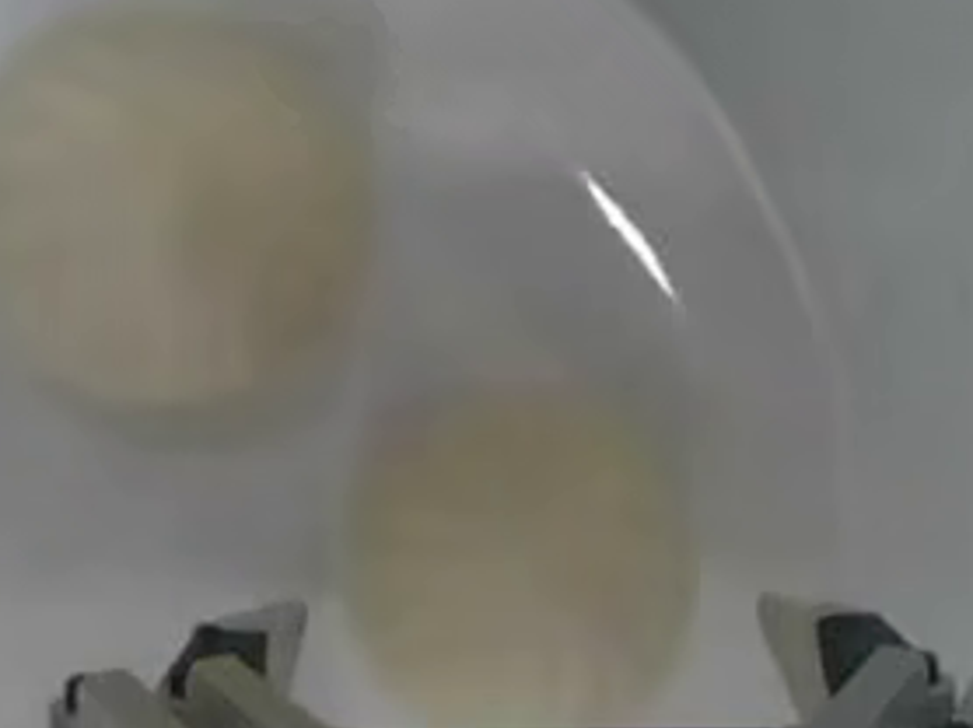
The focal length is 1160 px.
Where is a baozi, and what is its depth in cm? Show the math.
Location: (519, 540)
Edge pixels: (349, 564), (695, 548)
Apparent size = sqrt((695 - 349)^2 + (564 - 548)^2) = 346 px
Real size: about 8.4 cm
Depth = focal length * real size / apparent size = 1160 * 8.4 / 346 = 28.2 cm
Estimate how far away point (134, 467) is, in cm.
24.2
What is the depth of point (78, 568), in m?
0.238
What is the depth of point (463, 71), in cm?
25.8
